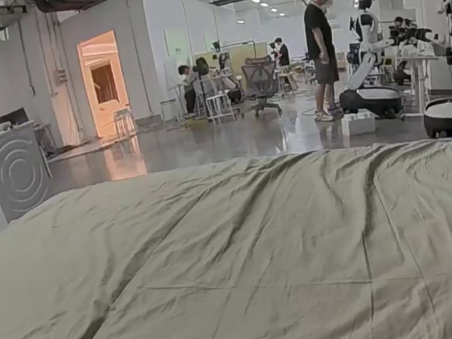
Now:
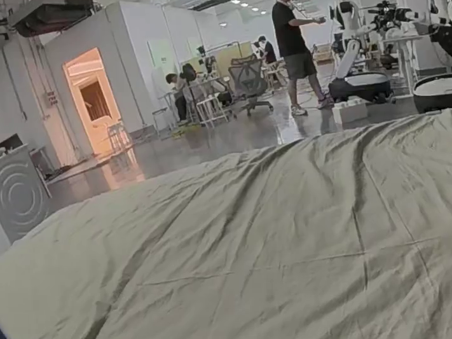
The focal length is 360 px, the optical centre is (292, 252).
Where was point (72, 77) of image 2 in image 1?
[85, 58]
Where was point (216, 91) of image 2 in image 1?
[226, 88]
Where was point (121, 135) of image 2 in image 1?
[126, 121]
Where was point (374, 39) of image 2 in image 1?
[389, 54]
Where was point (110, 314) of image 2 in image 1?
[109, 315]
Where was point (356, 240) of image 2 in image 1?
[364, 266]
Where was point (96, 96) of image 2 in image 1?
[106, 79]
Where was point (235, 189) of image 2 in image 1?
[243, 196]
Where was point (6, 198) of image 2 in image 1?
[6, 173]
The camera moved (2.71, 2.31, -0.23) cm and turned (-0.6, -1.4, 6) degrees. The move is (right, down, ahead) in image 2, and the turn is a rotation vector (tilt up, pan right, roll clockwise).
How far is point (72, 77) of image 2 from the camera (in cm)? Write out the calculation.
Same point in image 1: (85, 58)
Lens distortion: too large to triangulate
Estimated depth ≈ 635.8 cm
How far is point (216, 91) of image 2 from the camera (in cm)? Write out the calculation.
Same point in image 1: (226, 88)
Lens distortion: too large to triangulate
Estimated depth ≈ 595.7 cm
